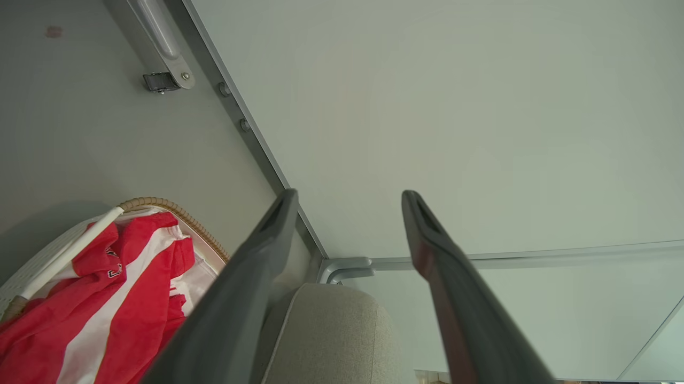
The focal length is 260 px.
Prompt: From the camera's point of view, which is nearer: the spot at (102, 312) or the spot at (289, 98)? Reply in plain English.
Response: The spot at (102, 312), by the look of it.

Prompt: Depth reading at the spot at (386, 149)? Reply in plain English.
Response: The spot at (386, 149) sits about 63.6 centimeters away.

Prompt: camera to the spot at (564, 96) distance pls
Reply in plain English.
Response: Roughly 47.5 centimeters.

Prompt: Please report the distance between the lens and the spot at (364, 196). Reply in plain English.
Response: I'd say 74.6 centimeters.

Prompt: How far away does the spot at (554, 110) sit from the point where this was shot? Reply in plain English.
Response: Its depth is about 49.4 centimeters.

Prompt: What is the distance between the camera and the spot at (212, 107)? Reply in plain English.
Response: I'd say 63.8 centimeters.

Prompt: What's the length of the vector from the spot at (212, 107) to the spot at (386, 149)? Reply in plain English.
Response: My estimate is 44.0 centimeters.

